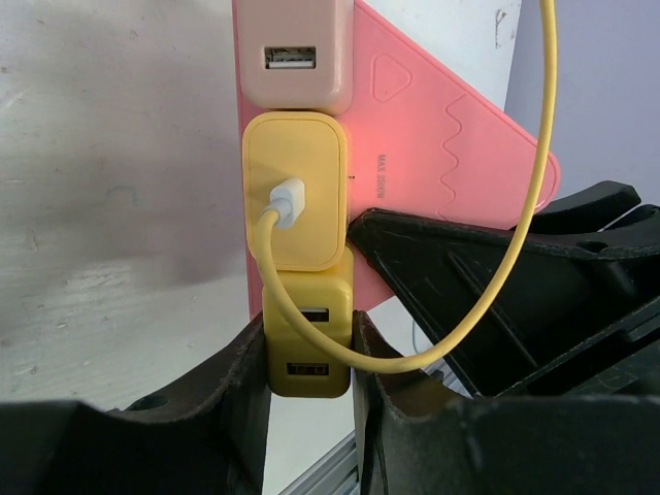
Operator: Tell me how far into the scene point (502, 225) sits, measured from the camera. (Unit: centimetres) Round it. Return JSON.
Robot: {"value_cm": 14}
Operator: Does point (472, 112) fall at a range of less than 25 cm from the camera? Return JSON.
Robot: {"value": true}
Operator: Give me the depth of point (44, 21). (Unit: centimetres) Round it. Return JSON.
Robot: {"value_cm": 13}
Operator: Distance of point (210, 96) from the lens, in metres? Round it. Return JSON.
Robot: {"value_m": 0.19}
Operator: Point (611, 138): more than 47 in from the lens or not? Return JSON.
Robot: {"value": false}
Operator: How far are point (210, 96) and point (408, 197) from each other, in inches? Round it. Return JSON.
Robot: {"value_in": 4}
